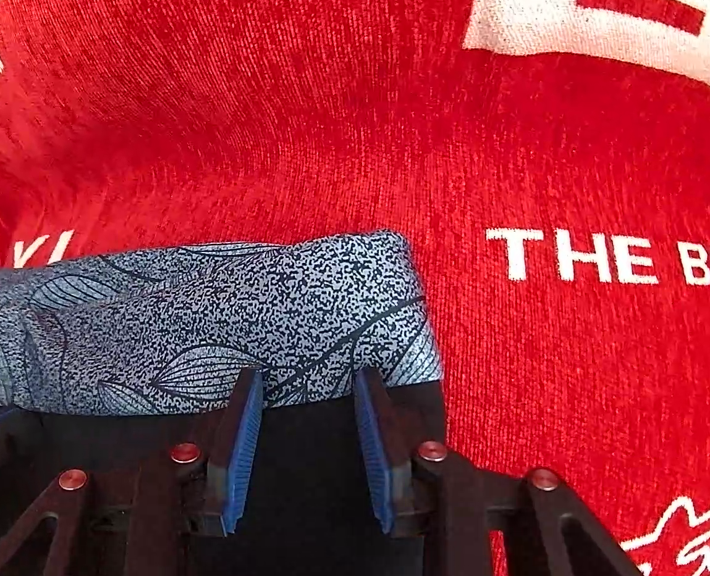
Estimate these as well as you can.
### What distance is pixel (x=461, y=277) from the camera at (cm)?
15.6

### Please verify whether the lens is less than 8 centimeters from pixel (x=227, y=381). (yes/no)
No

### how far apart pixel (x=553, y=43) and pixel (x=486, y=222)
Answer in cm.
8.5

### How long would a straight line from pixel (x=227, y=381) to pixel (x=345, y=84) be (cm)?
12.2

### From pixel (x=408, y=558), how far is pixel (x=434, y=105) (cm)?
17.3

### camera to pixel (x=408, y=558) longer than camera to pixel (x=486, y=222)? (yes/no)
No

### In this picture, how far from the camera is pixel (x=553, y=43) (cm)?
11.1

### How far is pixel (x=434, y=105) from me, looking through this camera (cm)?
15.3

